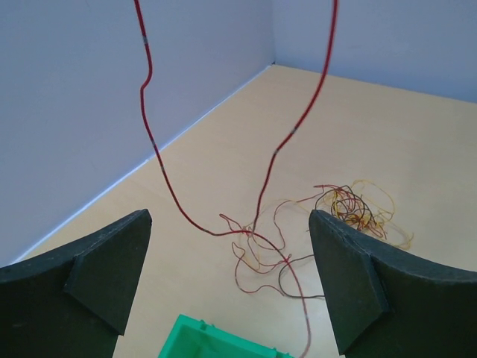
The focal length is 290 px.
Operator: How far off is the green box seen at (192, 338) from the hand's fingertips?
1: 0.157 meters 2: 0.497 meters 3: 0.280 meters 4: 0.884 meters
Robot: 3
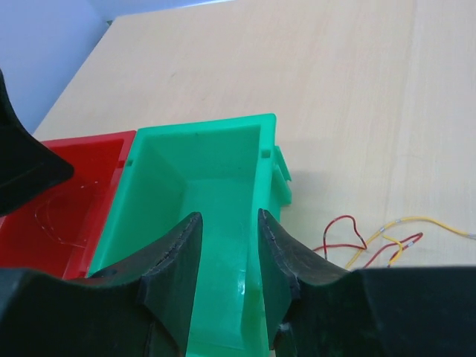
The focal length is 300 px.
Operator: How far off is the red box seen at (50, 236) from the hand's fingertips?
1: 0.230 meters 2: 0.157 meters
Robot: 1
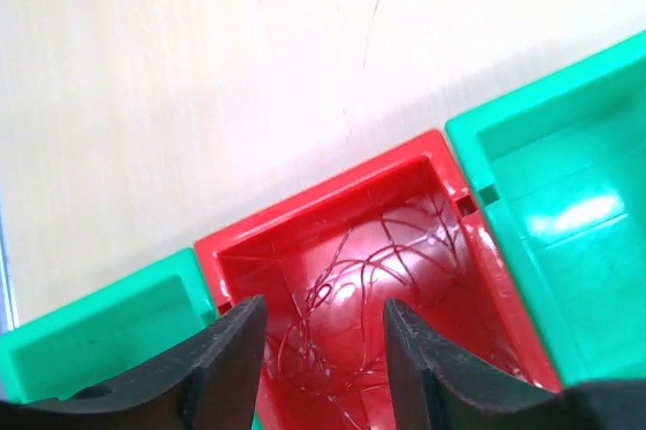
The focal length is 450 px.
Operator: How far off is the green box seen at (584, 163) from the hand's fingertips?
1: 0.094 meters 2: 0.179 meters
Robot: 2
